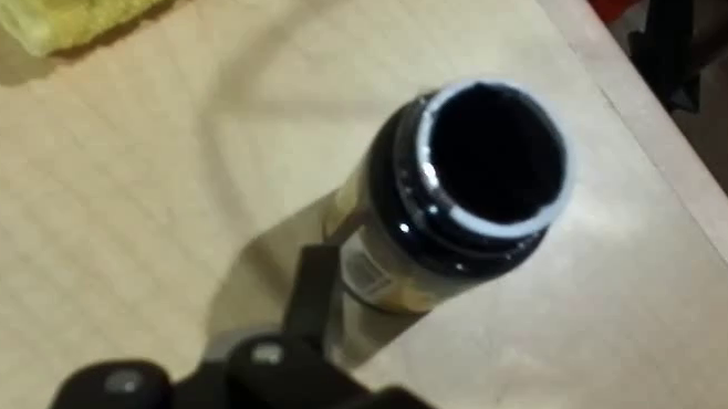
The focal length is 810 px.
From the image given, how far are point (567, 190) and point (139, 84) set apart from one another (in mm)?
137

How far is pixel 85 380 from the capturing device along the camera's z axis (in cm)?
10.9

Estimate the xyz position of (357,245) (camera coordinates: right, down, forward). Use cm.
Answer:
(-0.1, 1.1, 20.7)

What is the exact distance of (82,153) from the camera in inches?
9.37

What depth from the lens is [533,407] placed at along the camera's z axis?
0.247 metres

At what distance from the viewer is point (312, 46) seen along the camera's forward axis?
10.32 inches

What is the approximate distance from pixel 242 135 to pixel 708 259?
16.2 centimetres

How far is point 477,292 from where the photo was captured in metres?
0.253

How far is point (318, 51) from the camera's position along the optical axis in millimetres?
262

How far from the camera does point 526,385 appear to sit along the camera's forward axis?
248mm

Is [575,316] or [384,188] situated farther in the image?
[575,316]

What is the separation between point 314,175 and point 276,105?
25 millimetres

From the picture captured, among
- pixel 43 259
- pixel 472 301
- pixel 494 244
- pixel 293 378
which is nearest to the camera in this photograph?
pixel 293 378

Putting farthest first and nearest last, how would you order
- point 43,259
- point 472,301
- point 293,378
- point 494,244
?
point 472,301
point 43,259
point 494,244
point 293,378

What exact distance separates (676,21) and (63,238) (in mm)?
278

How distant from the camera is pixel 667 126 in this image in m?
0.286

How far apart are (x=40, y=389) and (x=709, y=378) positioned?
204mm

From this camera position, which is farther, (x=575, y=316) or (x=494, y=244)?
(x=575, y=316)

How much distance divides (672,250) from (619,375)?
4.8cm

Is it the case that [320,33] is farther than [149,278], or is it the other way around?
[320,33]

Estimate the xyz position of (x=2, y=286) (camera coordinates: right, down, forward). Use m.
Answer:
(-0.097, 0.022, 0.225)

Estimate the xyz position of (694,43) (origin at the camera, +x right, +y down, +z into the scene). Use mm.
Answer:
(145, -71, 348)

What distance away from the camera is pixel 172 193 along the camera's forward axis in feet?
0.790
